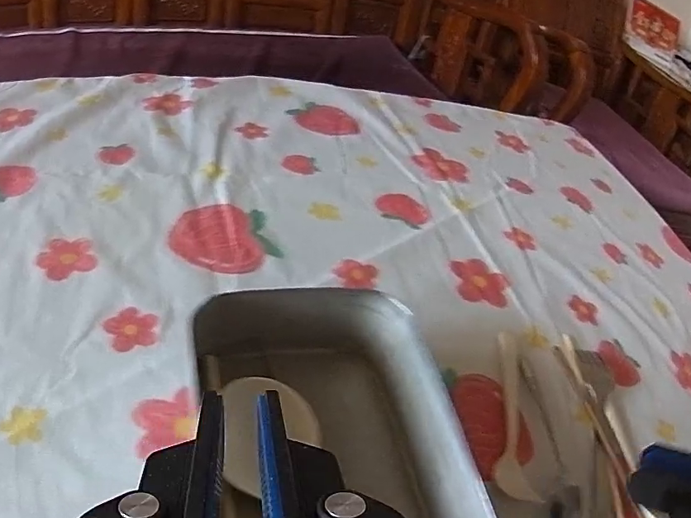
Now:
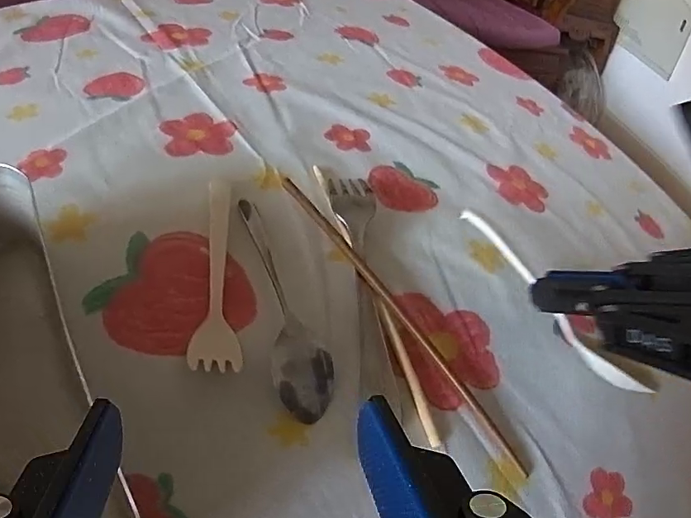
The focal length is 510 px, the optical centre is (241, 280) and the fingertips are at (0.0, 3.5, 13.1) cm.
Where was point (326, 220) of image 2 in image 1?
[582, 388]
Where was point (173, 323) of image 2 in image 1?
[480, 452]
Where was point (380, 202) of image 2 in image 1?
[606, 375]
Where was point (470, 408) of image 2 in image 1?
out of view
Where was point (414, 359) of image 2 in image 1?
[623, 506]
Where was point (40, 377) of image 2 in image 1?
[382, 483]
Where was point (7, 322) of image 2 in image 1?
[350, 428]
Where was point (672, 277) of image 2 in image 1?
out of view
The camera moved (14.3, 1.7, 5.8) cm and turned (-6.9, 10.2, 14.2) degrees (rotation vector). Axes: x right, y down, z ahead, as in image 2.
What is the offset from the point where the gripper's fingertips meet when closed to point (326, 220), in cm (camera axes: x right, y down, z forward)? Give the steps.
Same point in image 1: (582, 388)
Lens distortion: too large to triangulate
Depth by eye ≈ 29.5 cm
Right of the camera = (x − centre x) × depth ÷ focal length = (326 − 241) × 29.5 ÷ 510 = 4.9 cm
Down from the camera = (y − centre y) × depth ÷ focal length = (220 − 280) × 29.5 ÷ 510 = -3.5 cm
From the fingertips = (right, down, depth) − fingertips = (4.9, -3.5, 29.5) − (0.0, 3.5, 13.1) = (4.9, -7.0, 16.4) cm
Is that point where the fingertips would close? no
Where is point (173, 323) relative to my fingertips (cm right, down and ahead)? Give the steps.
Same point in image 1: (480, 452)
Lens distortion: too large to triangulate
Depth by eye ≈ 24.3 cm
Right of the camera = (x − centre x) × depth ÷ focal length = (173 − 241) × 24.3 ÷ 510 = -3.2 cm
Down from the camera = (y − centre y) × depth ÷ focal length = (323 − 280) × 24.3 ÷ 510 = 2.0 cm
From the fingertips = (right, down, depth) − fingertips = (-3.2, 2.0, 24.3) − (0.0, 3.5, 13.1) = (-3.2, -1.5, 11.2) cm
Is that point where the fingertips would close? no
